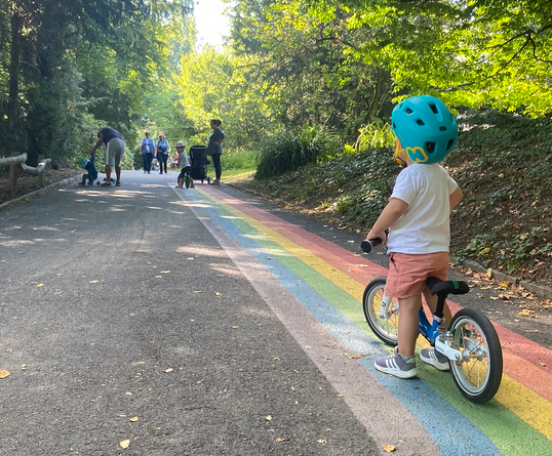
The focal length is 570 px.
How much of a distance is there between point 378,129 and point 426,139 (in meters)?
15.6

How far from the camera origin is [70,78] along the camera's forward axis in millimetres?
21729

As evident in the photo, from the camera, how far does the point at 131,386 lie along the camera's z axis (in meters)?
3.60

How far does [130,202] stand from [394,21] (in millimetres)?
7392

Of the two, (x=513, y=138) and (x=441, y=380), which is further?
(x=513, y=138)

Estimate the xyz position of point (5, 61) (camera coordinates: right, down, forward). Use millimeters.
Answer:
(-10606, -6521, 21967)

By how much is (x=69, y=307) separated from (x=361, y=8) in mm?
8926

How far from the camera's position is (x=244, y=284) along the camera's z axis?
20.5ft

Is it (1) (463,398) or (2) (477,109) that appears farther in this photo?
(2) (477,109)

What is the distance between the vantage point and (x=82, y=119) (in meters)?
24.5

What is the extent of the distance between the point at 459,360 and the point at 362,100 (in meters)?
20.4

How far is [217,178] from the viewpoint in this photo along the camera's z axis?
68.4ft

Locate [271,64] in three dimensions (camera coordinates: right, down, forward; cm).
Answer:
(-20, -689, 2384)

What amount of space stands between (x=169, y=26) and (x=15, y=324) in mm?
29276

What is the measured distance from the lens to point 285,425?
317cm

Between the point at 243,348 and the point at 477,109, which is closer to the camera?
the point at 243,348

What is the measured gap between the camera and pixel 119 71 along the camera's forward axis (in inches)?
1146

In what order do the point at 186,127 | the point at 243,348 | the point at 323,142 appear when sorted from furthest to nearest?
the point at 186,127 → the point at 323,142 → the point at 243,348

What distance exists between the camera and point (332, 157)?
18.9 metres

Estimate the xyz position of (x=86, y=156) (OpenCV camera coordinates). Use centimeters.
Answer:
(-1022, -388, 3030)

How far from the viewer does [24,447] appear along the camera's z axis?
2862 mm

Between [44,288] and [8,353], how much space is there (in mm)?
1828

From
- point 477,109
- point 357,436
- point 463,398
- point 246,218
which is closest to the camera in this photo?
point 357,436
